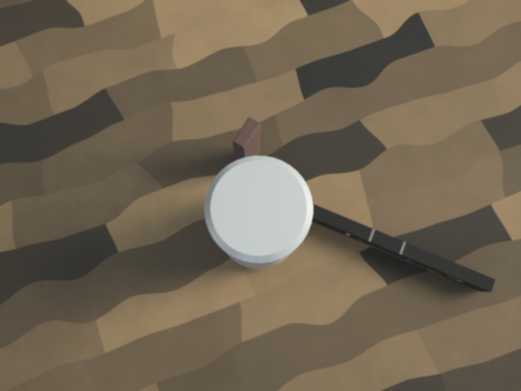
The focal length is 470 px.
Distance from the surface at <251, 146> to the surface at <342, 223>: 99 mm
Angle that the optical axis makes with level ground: 79°
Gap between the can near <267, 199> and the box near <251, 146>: 17 mm
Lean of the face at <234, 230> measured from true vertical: 90°
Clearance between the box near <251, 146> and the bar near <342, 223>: 62 mm
